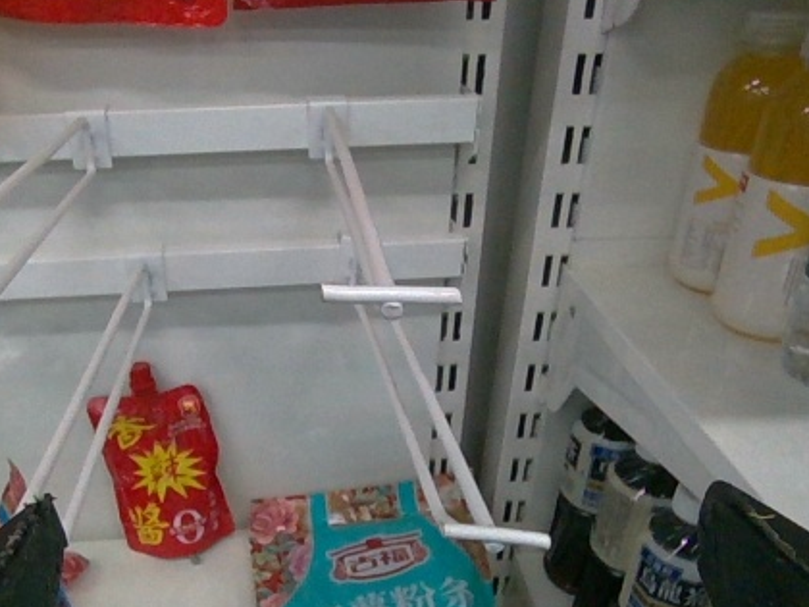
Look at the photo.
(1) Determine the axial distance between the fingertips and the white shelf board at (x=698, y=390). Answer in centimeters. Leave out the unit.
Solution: 29.6
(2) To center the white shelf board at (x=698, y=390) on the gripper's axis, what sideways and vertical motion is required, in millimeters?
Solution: 217 right, then 170 down
